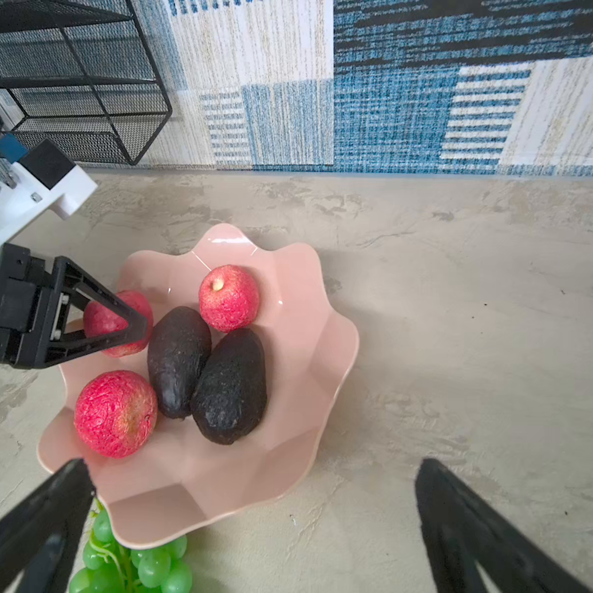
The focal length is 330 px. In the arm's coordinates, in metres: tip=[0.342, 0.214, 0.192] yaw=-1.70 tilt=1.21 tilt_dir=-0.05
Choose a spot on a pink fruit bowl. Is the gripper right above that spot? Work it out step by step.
Pink fruit bowl: at (187, 480)
Where the gripper would land: (302, 559)
Error right in the image ≈ -0.077 m
Error up in the image ≈ 0.042 m
Image right, in the arm's axes = (cos(yaw), sin(yaw)) = (cos(-1.70), sin(-1.70)) = (-0.129, -0.992)
Image up, in the arm's axes = (-sin(yaw), cos(yaw)) = (0.992, -0.129)
Move = error right × image right + error up × image up = -0.077 × (-0.129, -0.992) + 0.042 × (0.992, -0.129) = (0.052, 0.071) m
Target = tip + move = (0.342, 0.214) + (0.052, 0.071) = (0.394, 0.285) m
Distance to move = √(0.052² + 0.071²) = 0.088 m
Lined up (within 0.02 m)? 0.088 ≥ 0.02, so no
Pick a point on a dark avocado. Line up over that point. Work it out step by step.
Dark avocado: at (230, 398)
Where the gripper would land: (302, 559)
Error right in the image ≈ -0.038 m
Error up in the image ≈ 0.081 m
Image right, in the arm's axes = (cos(yaw), sin(yaw)) = (cos(-1.70), sin(-1.70)) = (-0.129, -0.992)
Image up, in the arm's axes = (-sin(yaw), cos(yaw)) = (0.992, -0.129)
Move = error right × image right + error up × image up = -0.038 × (-0.129, -0.992) + 0.081 × (0.992, -0.129) = (0.085, 0.027) m
Target = tip + move = (0.342, 0.214) + (0.085, 0.027) = (0.427, 0.241) m
Distance to move = √(0.085² + 0.027²) = 0.089 m
Lined up to begin with (within 0.02 m)? 0.089 ≥ 0.02, so no
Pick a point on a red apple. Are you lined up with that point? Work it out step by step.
Red apple: at (227, 289)
Where the gripper would land: (302, 559)
Error right in the image ≈ -0.041 m
Error up in the image ≈ 0.170 m
Image right, in the arm's axes = (cos(yaw), sin(yaw)) = (cos(-1.70), sin(-1.70)) = (-0.129, -0.992)
Image up, in the arm's axes = (-sin(yaw), cos(yaw)) = (0.992, -0.129)
Move = error right × image right + error up × image up = -0.041 × (-0.129, -0.992) + 0.170 × (0.992, -0.129) = (0.174, 0.019) m
Target = tip + move = (0.342, 0.214) + (0.174, 0.019) = (0.516, 0.233) m
Distance to move = √(0.174² + 0.019²) = 0.175 m
Lined up (within 0.02 m)? 0.175 ≥ 0.02, so no
